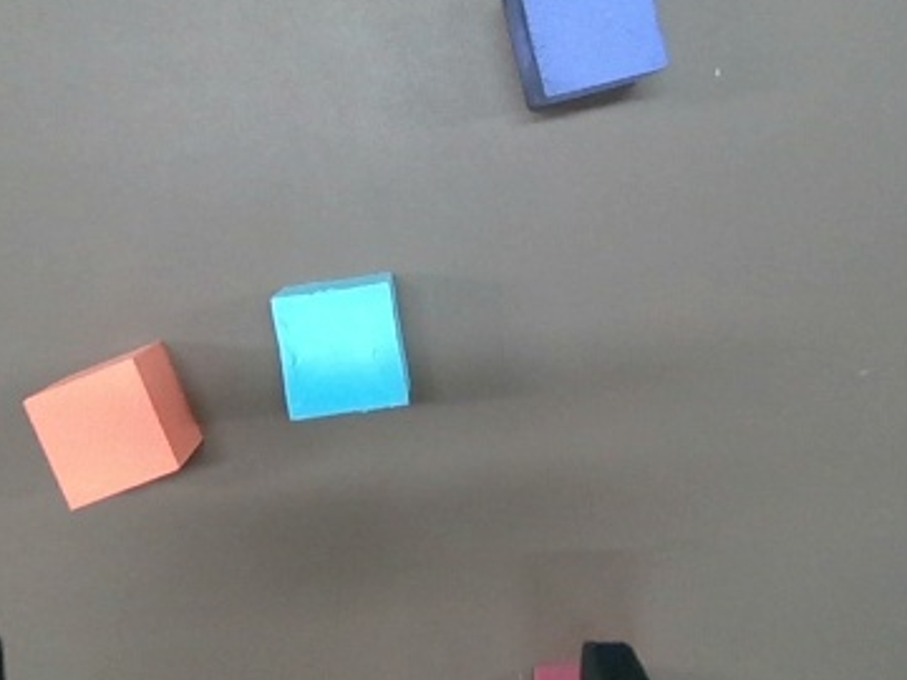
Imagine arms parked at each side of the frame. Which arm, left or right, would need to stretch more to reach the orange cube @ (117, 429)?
Right.
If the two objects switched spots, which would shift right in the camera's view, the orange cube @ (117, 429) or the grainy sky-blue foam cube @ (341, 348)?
The orange cube.
